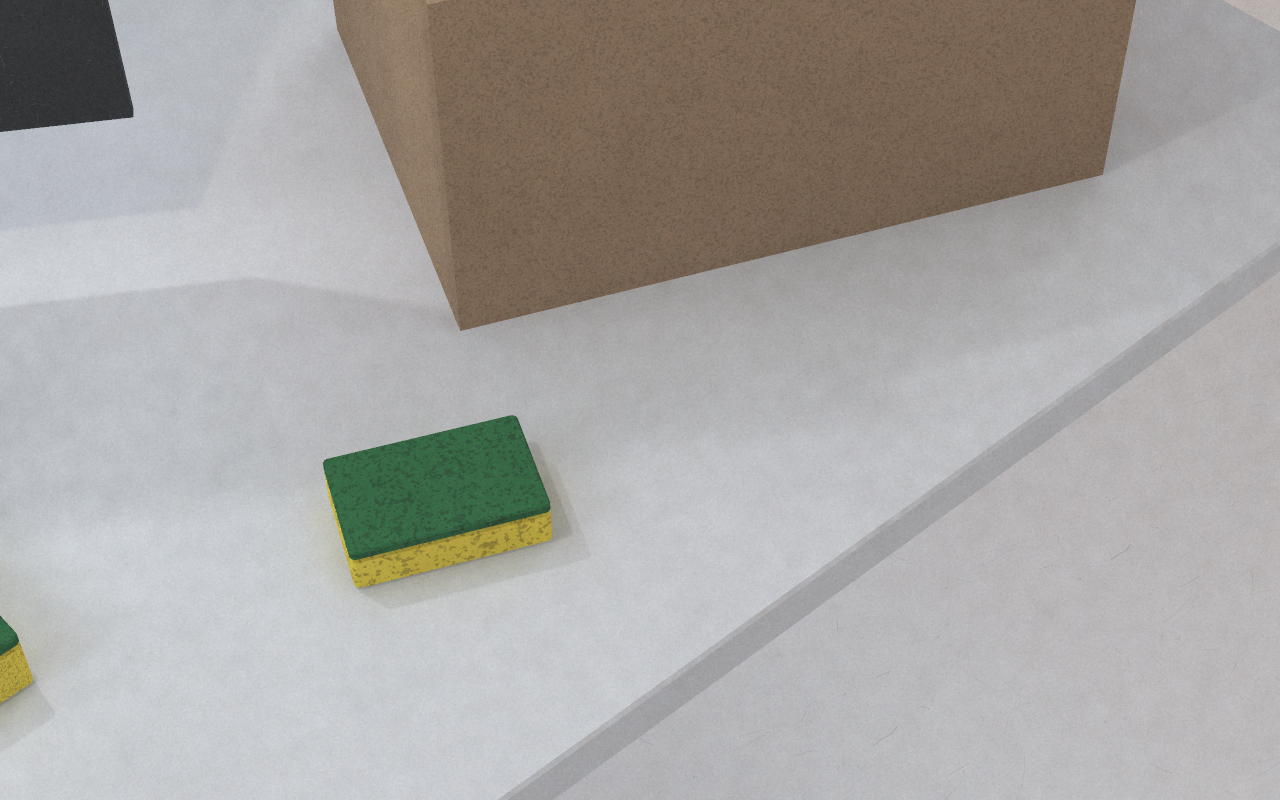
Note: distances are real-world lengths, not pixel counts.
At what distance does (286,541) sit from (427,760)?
0.512ft

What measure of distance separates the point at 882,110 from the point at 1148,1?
313mm

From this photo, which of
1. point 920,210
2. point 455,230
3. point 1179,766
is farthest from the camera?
point 1179,766

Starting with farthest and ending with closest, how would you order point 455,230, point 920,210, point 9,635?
point 920,210 → point 455,230 → point 9,635

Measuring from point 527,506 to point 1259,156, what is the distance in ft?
1.73

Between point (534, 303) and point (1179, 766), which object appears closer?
point (534, 303)

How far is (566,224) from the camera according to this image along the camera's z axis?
3.753 ft

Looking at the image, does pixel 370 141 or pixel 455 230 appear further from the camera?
pixel 370 141

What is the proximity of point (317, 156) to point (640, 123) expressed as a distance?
0.852ft

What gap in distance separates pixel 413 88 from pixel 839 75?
9.03 inches

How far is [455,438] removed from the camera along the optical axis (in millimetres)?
1077

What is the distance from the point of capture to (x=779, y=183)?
46.29 inches

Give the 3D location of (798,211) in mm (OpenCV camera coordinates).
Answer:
(90, -107, 1196)

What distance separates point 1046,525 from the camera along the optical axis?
201.8 cm

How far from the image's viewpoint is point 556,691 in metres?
1.00

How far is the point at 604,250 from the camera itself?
3.828 ft

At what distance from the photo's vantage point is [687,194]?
1158mm

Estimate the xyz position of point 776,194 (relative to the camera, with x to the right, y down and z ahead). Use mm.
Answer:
(77, -116, 1181)

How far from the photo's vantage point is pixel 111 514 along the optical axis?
3.550ft

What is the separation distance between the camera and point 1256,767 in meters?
1.82

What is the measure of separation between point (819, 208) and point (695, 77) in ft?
0.45

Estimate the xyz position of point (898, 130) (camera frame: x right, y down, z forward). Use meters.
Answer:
(0.145, -0.151, 1.178)
